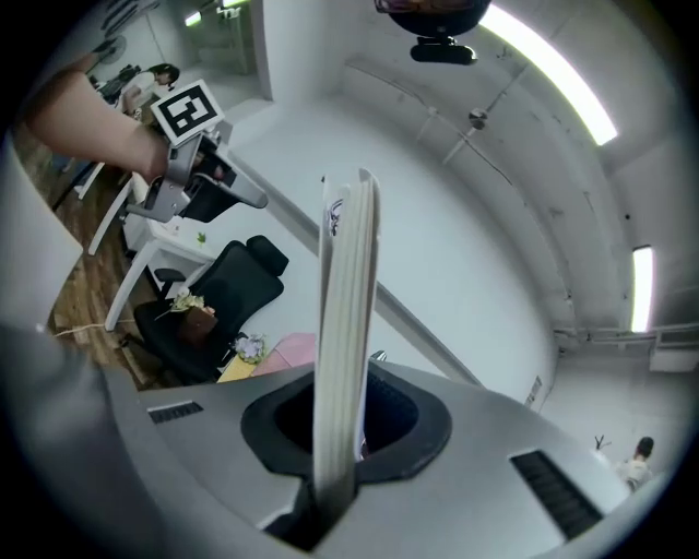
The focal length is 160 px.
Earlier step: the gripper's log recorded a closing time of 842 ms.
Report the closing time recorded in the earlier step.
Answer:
The recorded closing time was 842 ms.
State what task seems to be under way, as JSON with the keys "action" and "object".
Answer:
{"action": "holding or moving with the gripper", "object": "thin book or stack of paper"}
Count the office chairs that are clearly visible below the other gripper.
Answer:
One office chair
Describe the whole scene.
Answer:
A wide fisheye view shows a grey gripper holding a thin, pale book or stack of paper upright in a tilted white room. On the left, an arm extends to another gripper bearing a black-and-white square marker, above a black office chair with flowers on it and a wooden floor. Long bright lights run along the ceiling, and people can be seen in the background.
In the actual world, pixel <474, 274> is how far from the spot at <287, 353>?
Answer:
5.8 feet
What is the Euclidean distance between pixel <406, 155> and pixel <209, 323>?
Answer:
7.3 feet
